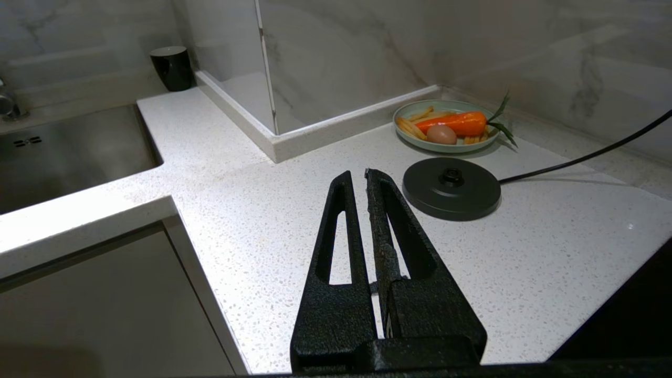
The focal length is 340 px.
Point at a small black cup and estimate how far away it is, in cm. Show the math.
Pixel: (171, 64)
Edge pixels: (157, 73), (189, 64)
Size in the image = sqrt((189 - 157)^2 + (73 - 64)^2) = 33 px
Real size: about 8.3 cm
Depth = focal length * real size / size in the image = 340 * 8.3 / 33 = 85.5 cm
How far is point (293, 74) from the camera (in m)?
0.55
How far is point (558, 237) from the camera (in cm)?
42.7
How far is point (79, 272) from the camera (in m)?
0.53
